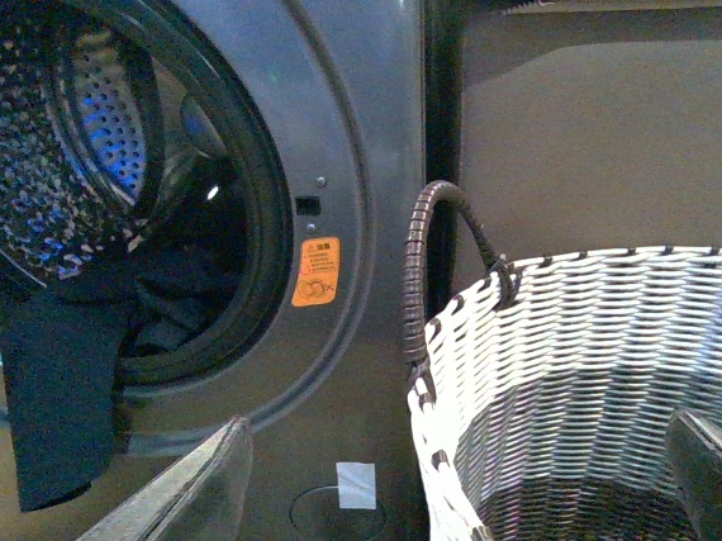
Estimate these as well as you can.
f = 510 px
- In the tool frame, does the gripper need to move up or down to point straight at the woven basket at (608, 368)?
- down
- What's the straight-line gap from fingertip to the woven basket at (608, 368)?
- 40.7 cm
